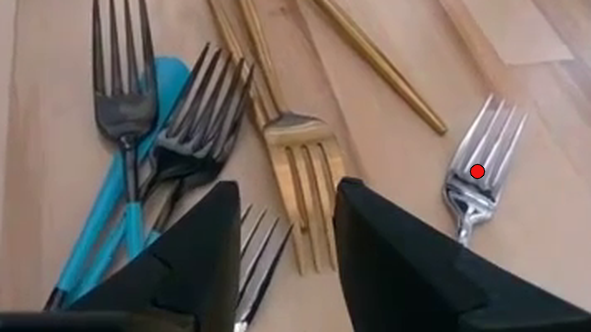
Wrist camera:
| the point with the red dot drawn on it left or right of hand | right |
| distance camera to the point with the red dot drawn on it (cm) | 22.2 |
